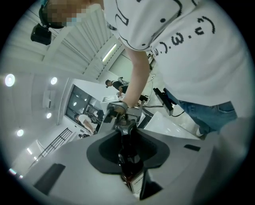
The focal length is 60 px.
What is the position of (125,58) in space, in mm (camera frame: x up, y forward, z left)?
(3356, 4320, 69)

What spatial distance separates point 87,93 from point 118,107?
211.14 inches

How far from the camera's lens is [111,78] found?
4.408 m

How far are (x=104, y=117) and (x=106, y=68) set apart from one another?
4958 mm

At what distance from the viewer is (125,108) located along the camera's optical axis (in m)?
0.195

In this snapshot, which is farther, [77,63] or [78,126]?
[78,126]

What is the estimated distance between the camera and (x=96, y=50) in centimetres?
199.9

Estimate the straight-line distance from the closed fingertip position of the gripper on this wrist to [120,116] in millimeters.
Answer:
80

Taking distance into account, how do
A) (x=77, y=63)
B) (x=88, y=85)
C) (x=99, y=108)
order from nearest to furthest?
(x=77, y=63), (x=88, y=85), (x=99, y=108)

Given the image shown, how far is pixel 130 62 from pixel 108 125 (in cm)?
531.9

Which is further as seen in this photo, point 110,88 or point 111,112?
point 110,88

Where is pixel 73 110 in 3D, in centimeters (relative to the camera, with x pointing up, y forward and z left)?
(-91.3, 439.0, 491.1)

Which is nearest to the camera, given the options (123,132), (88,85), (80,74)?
(123,132)

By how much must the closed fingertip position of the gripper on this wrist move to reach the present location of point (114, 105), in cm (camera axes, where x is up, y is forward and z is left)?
(3.8, 8.4, 4.7)

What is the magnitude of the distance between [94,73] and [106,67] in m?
1.298

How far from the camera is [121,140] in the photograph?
0.084 meters

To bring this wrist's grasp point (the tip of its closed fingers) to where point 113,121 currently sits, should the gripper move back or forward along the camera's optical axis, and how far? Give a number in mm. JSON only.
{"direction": "forward", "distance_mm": 39}

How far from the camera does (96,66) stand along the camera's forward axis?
118.09 inches

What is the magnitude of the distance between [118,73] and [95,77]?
5.579 feet

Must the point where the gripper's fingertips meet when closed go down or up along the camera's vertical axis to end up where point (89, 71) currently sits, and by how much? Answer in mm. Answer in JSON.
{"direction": "up", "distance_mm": 1493}

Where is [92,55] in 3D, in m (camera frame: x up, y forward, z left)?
(1.939, 1.997, 1.472)

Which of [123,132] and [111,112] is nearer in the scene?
[123,132]

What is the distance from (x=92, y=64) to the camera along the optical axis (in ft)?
7.919

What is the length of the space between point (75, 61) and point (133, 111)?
2544 millimetres

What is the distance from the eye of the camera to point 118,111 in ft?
0.617

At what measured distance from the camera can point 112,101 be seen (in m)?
0.208

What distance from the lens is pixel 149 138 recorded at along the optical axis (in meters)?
0.062
